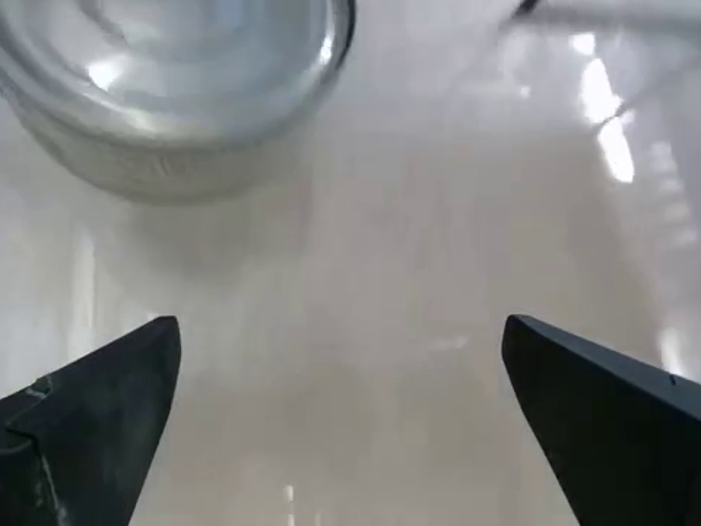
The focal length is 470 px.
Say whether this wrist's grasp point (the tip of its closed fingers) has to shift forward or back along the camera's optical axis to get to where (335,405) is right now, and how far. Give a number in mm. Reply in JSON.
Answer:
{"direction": "forward", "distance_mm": 101}

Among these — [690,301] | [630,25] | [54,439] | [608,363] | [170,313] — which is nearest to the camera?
[54,439]

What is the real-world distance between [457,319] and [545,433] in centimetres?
14.7

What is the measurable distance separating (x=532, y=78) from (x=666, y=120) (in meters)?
0.105

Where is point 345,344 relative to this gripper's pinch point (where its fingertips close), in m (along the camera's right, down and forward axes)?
(-0.003, 0.019, 0.110)

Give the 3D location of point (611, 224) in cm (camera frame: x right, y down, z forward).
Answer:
(15.3, -2.3, 29.4)

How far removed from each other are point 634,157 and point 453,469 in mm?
230

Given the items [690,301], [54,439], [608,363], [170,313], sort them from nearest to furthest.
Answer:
[54,439], [608,363], [170,313], [690,301]

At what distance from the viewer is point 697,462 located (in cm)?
6.6

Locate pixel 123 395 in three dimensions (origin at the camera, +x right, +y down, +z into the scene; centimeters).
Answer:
(-3.7, 2.2, 7.5)

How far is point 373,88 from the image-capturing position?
265 millimetres

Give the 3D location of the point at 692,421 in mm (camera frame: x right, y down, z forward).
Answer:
(45, 21, 66)

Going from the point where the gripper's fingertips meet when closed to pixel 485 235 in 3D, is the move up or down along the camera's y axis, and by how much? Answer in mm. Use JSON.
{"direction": "up", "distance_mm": 33}

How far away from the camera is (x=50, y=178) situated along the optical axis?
0.640ft

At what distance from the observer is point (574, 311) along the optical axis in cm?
26.7

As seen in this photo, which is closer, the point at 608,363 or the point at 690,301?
the point at 608,363

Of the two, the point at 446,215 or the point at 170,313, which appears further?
the point at 446,215

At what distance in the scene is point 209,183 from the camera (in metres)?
0.219

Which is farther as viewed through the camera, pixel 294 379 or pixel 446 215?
pixel 446 215

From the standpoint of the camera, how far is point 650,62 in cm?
35.0

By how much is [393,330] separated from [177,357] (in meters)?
0.141

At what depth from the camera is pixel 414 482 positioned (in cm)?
21.2

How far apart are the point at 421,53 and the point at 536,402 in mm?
239

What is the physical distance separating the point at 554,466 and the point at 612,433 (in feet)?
0.065

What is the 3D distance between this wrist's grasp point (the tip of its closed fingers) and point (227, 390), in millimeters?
108

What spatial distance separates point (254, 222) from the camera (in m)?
0.221

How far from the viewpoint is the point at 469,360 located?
9.38 inches
